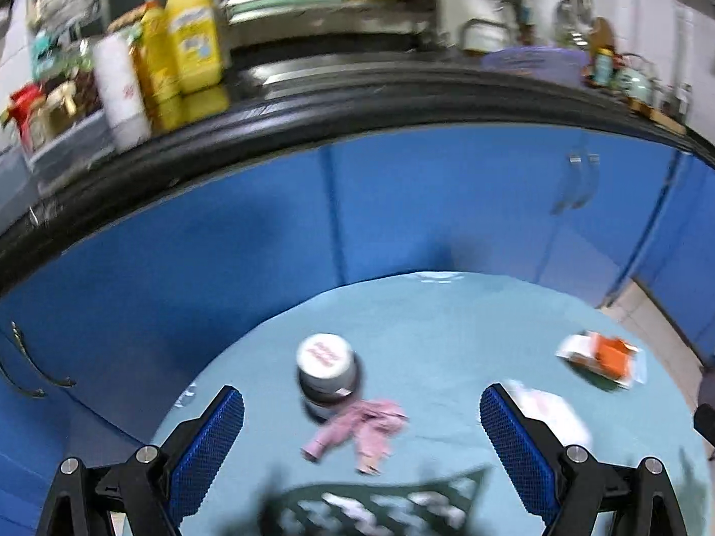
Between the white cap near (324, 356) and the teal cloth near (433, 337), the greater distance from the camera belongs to the teal cloth.
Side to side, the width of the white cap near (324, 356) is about 1.3 inches.
